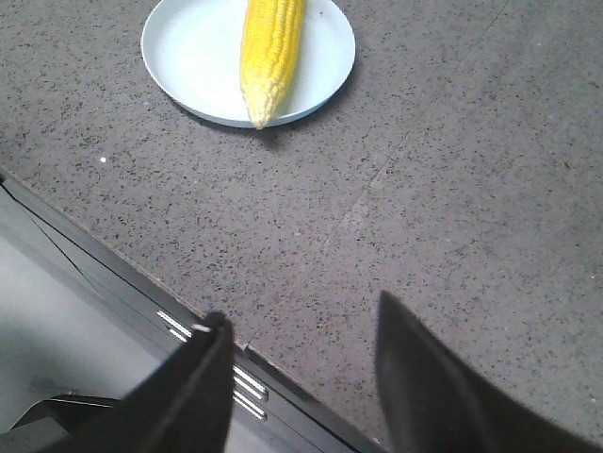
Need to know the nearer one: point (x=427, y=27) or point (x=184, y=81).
Out of point (x=427, y=27) and point (x=184, y=81), closest to the camera is point (x=184, y=81).
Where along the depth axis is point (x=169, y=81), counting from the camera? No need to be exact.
From the viewpoint of this photo, point (x=169, y=81) is 39 cm away.
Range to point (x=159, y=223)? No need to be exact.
The camera depth at point (x=159, y=223) is 33 cm.
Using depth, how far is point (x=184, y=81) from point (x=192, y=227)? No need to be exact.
Point (x=184, y=81) and point (x=192, y=227) sit about 14 cm from each other.
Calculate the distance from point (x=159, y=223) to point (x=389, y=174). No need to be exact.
Going straight from point (x=159, y=223) to point (x=389, y=174) covers 18 cm.
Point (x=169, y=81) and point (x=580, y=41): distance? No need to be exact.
Going straight from point (x=169, y=81) to point (x=580, y=41) covers 40 cm.
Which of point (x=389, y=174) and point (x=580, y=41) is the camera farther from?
Of point (x=389, y=174) and point (x=580, y=41), the camera is farther from point (x=580, y=41).
